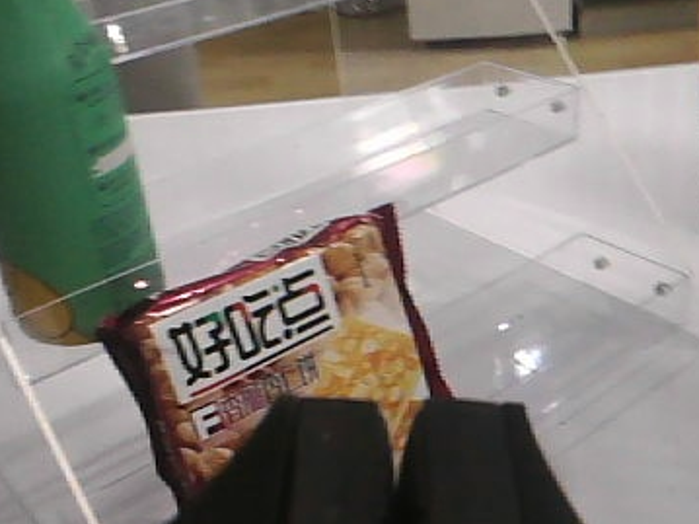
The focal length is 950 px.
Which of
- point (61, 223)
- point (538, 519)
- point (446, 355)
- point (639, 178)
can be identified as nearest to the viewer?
point (538, 519)

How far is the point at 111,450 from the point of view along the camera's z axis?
1.666ft

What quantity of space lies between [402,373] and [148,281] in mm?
120

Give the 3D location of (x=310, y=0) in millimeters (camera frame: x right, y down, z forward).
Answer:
(-21, -140, 512)

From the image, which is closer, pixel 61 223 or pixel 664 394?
pixel 61 223

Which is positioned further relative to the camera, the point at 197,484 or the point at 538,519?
the point at 197,484

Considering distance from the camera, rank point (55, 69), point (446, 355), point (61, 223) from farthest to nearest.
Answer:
point (446, 355) > point (61, 223) > point (55, 69)

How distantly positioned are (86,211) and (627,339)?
12.43 inches

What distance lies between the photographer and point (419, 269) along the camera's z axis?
25.28 inches

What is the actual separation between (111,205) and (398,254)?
5.03 inches

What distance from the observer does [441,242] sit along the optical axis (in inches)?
26.41

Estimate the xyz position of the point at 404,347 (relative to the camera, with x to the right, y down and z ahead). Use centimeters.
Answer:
(2.5, 3.9, 43.7)

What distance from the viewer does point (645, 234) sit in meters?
0.652

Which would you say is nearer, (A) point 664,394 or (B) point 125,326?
(B) point 125,326

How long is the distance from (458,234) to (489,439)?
58.1cm

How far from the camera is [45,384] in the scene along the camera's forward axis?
56.9 centimetres

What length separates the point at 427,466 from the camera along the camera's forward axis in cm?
9.7

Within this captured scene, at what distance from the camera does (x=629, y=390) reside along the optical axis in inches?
19.85

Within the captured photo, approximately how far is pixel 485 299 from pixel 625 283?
89 millimetres

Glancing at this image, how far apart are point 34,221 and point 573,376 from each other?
29.3 centimetres

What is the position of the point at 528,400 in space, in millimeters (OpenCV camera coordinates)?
(96, 74, 507)

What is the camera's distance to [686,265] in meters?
0.608

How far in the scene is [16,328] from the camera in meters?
0.397
